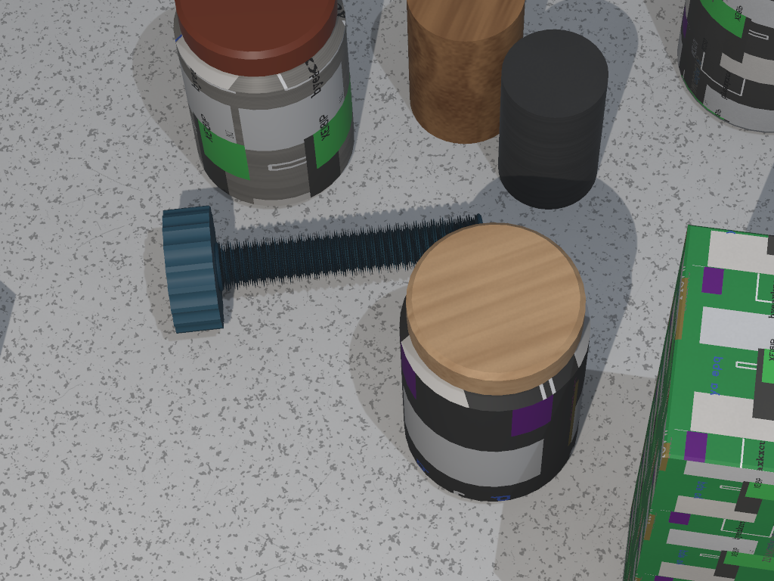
The point at (x=142, y=53) sits 86.8 cm from the camera.
Judging by eye, the jar at (x=493, y=361) is 67.7 cm from the camera.
The z-distance from the camera to the cylinder at (x=459, y=64) is 79.2 cm.
The bolt at (x=218, y=267) is at a depth of 78.1 cm.
From where the picture was taken, the point at (x=594, y=271) is about 81.2 cm away.
Between the point at (x=255, y=22) and the point at (x=172, y=74), the more distant from the lens is the point at (x=172, y=74).
